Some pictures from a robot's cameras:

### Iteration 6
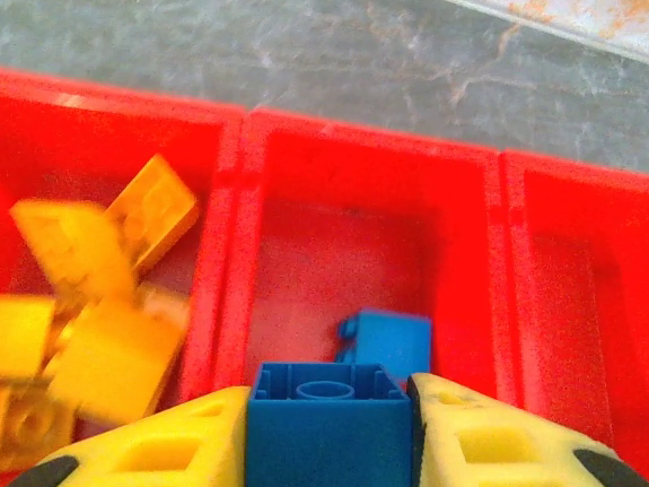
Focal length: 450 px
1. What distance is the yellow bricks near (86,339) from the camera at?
174 millimeters
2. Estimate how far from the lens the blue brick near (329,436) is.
79 millimeters
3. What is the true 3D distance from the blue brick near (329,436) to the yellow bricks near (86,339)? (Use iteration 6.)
133 millimeters
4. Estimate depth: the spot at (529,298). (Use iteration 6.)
191 millimeters

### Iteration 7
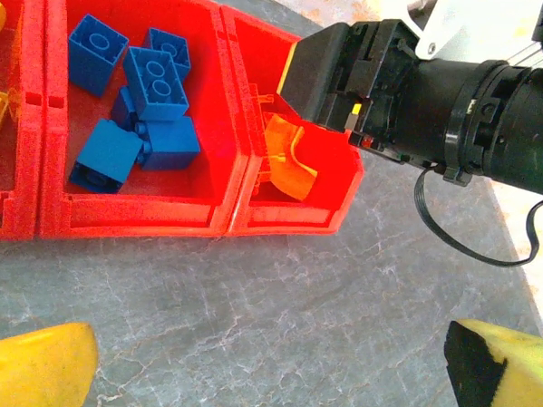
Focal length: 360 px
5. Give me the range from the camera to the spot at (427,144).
196 millimeters

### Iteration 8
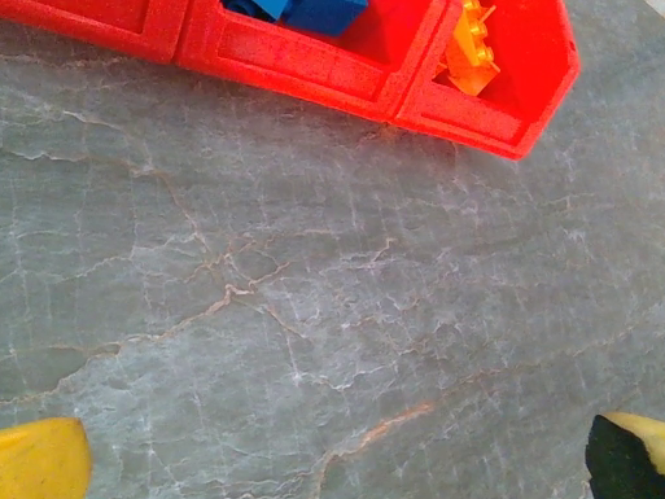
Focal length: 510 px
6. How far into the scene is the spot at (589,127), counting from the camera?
485 millimeters
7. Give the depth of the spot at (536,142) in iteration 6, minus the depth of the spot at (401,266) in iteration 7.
-111 millimeters
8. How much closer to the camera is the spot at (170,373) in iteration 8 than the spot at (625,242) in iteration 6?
47 millimeters
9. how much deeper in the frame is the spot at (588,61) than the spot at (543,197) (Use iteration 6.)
118 millimeters
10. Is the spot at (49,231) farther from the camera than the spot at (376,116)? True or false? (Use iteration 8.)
False
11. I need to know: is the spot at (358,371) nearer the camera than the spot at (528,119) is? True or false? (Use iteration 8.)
True
